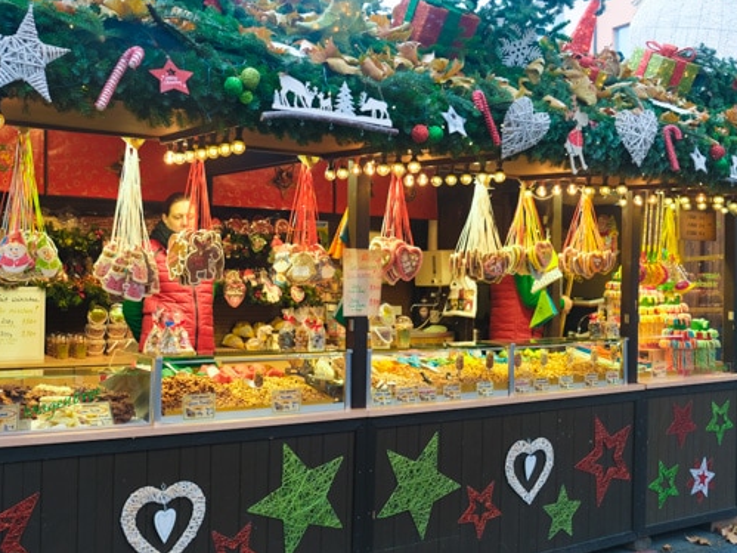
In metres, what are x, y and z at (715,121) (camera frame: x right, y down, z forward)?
(2.73, -1.22, 6.81)

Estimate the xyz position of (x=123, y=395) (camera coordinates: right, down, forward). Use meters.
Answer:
(-1.31, 0.63, 4.38)

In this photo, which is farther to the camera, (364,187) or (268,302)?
(268,302)

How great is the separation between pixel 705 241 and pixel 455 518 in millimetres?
4415

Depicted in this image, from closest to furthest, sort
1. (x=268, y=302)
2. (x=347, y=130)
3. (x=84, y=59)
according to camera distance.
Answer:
(x=84, y=59), (x=347, y=130), (x=268, y=302)

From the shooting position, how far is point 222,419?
4.57 metres

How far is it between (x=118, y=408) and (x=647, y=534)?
439 cm

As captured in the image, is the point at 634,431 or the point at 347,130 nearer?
the point at 347,130

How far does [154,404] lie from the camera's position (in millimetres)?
4357

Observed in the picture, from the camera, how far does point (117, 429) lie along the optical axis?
4.20m

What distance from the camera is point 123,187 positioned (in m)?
4.52

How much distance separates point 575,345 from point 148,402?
3477 mm

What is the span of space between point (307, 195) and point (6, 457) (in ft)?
9.13

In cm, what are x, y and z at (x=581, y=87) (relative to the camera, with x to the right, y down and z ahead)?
(147, -131, 592)

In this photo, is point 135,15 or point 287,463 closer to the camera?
point 135,15

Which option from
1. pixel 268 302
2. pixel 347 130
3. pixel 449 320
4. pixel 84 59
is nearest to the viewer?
pixel 84 59

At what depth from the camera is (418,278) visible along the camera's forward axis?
937 centimetres

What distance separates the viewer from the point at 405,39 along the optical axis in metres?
5.63

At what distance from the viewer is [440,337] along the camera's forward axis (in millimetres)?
8919

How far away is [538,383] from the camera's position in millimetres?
6072

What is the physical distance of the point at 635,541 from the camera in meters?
6.61

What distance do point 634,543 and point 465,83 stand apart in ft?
12.5

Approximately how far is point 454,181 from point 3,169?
362 centimetres
